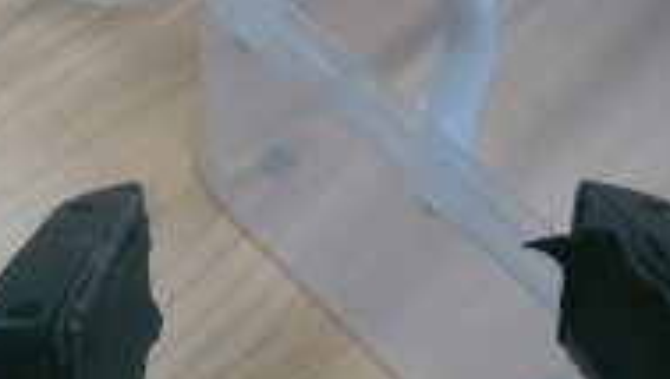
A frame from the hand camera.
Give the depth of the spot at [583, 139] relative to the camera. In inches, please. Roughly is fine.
about 12 in
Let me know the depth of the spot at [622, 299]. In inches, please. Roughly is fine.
about 4 in
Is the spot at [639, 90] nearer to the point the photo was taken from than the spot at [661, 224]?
no
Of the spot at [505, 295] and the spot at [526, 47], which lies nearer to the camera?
the spot at [505, 295]
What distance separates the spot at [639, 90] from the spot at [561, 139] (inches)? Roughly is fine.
about 2 in
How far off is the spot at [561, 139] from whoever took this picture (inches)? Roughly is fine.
about 12 in
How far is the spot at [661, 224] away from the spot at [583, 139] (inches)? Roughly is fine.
about 8 in
